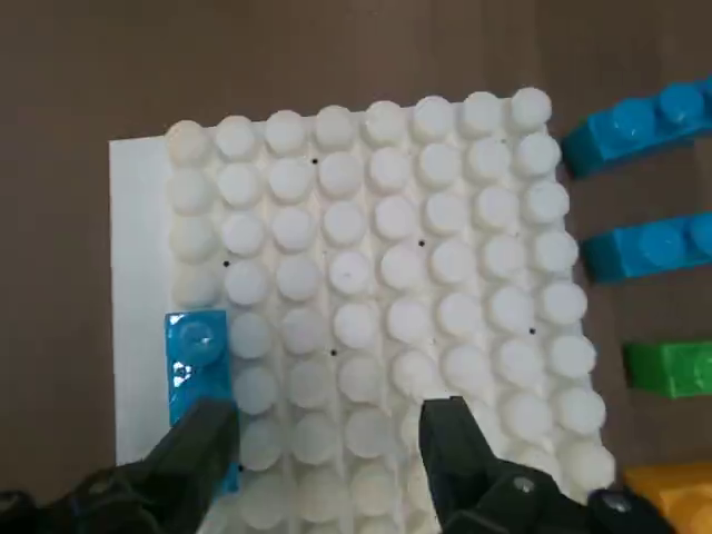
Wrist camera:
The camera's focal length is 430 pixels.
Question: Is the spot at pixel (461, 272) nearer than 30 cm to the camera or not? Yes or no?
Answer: Yes

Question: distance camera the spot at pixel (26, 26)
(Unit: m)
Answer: Approximately 0.314 m

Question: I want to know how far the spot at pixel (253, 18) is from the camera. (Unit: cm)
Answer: Approximately 31.9 cm

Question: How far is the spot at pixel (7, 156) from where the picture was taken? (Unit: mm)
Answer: Approximately 300 mm

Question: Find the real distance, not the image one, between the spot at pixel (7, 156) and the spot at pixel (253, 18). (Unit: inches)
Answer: Approximately 7.9 in

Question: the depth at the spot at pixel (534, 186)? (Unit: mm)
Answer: Approximately 267 mm

